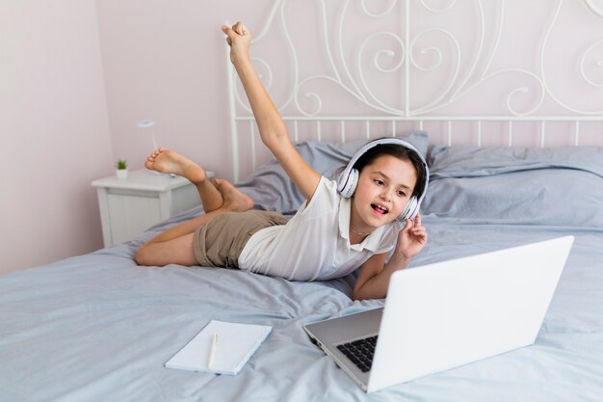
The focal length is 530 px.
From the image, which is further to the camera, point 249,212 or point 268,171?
point 268,171

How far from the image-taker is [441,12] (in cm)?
223

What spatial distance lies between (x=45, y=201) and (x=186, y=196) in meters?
0.72

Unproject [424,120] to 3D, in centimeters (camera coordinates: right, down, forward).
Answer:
(53, -35, 231)

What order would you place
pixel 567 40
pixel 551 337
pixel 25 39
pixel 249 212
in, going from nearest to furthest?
1. pixel 551 337
2. pixel 249 212
3. pixel 567 40
4. pixel 25 39

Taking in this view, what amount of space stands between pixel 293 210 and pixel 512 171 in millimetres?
818

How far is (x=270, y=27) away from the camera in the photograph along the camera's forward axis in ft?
8.43

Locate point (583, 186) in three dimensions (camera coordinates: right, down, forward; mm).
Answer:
(942, -48, 1788)

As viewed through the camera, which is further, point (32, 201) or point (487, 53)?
point (32, 201)

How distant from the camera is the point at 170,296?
1312 mm

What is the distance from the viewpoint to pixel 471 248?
1608 millimetres

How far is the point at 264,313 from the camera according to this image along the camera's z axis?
47.4 inches

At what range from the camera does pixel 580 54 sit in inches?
81.7

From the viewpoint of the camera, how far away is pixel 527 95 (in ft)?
7.18

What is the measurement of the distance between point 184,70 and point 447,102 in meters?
1.38

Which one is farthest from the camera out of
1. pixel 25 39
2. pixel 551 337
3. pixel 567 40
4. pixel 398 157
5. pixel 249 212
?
pixel 25 39

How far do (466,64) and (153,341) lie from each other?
5.79 ft

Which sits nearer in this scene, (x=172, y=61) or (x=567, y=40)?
(x=567, y=40)

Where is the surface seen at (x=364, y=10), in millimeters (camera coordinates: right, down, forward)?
(277, -837, 2346)

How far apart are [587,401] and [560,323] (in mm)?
291

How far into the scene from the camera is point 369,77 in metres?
2.42

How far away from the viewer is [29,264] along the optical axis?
2631mm

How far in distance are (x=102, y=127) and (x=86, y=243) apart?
0.66 meters
